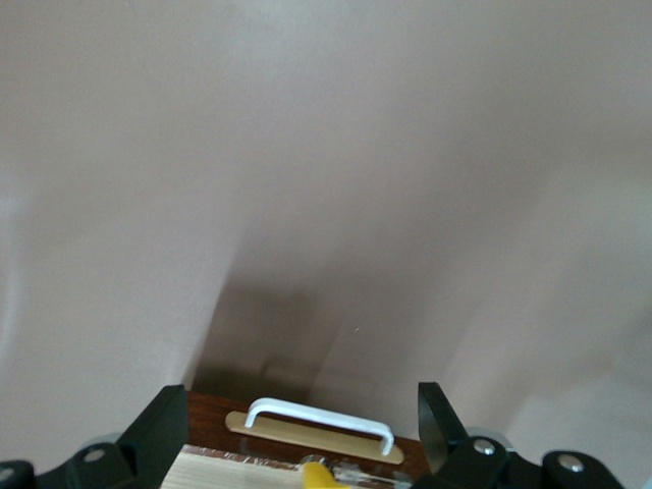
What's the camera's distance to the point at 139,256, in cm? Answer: 48.8 centimeters
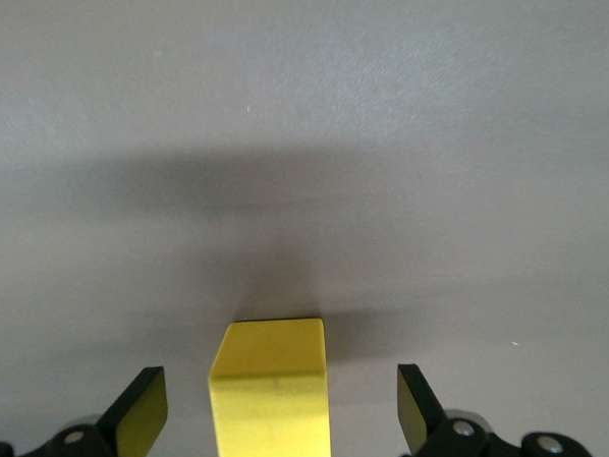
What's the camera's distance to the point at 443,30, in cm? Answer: 17.1 centimeters
